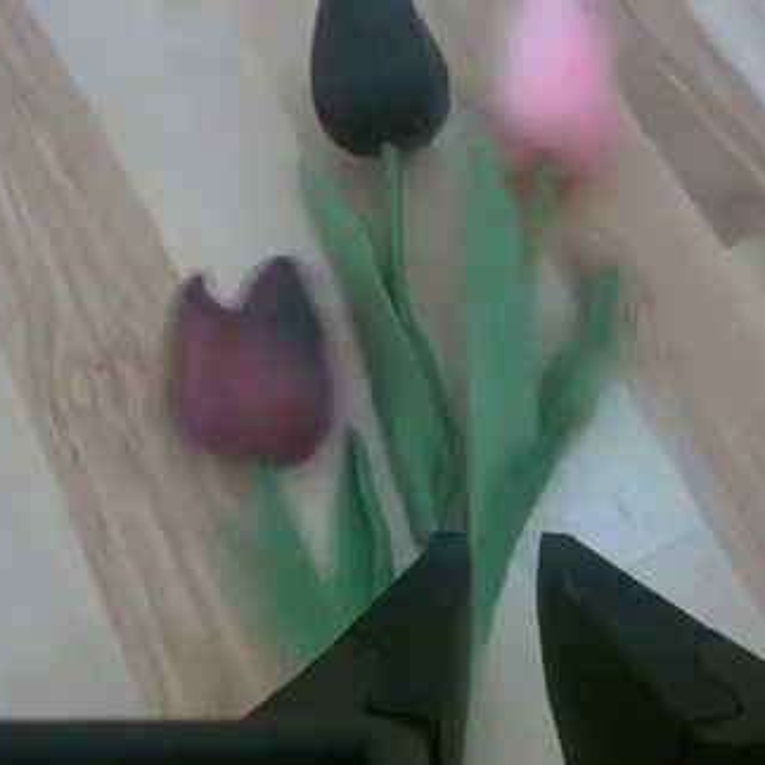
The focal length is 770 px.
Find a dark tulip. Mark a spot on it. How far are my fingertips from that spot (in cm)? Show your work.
Where the fingertips would meet: at (505, 559), depth ≈ 10.9 cm
Dark tulip: at (377, 60), depth ≈ 18.1 cm
Ahead = object depth - fingertip depth = 18.1 - 10.9 = 7.2 cm
Right of the fingertips ≈ -2.3 cm
Down from the fingertips ≈ -10.6 cm
Distance = sqrt(ahead^2 + right^2 + down^2) = sqrt(7.2^2 + (-2.3)^2 + (-10.6)^2) = 13.0 cm
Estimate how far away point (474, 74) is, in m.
0.213
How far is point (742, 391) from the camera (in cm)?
19.2
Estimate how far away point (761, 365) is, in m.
0.193
